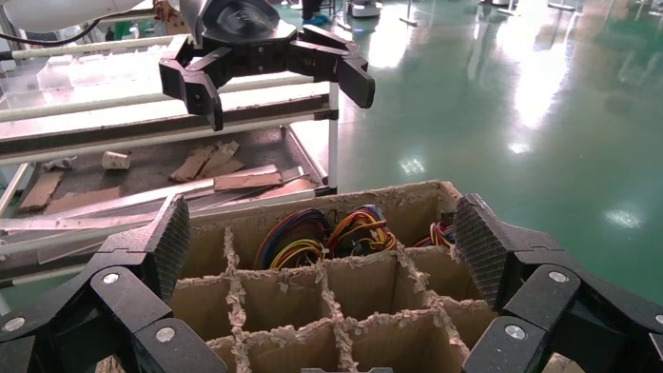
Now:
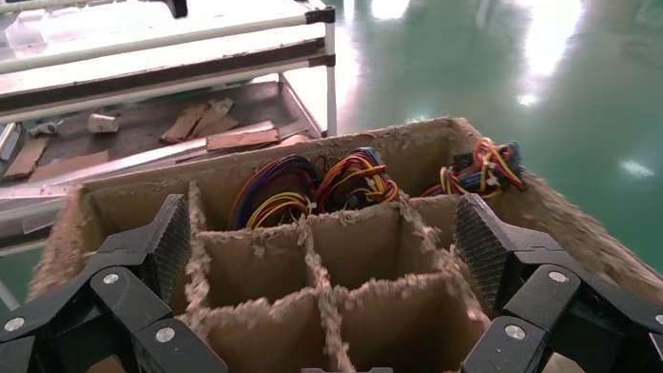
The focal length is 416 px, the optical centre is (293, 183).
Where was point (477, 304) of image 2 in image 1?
[457, 334]
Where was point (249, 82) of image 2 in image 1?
[254, 126]
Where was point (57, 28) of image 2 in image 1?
[83, 73]
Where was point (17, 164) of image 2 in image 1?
[33, 196]
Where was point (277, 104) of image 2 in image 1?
[280, 148]
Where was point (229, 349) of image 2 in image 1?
[262, 364]
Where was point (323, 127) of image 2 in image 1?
[324, 173]
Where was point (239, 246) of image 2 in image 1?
[267, 283]
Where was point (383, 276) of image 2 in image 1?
[384, 311]
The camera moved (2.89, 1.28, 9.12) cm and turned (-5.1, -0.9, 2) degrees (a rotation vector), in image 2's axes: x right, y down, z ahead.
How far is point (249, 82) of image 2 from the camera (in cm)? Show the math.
In image 1: (254, 126)
Lens distortion: small
With the camera's turn undone = (254, 126) rotated by (5.1, 0.9, -2) degrees = (257, 89)
Parallax in x = 257 - 249 = 8 px, too small to triangulate
Depth by eye: about 183.9 cm
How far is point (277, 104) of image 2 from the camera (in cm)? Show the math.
In image 1: (280, 148)
Lens distortion: small
With the camera's turn undone = (280, 148) rotated by (5.1, 0.9, -2) degrees = (285, 111)
Parallax in x = 285 - 277 = 8 px, too small to triangulate
Depth by eye: about 165.6 cm
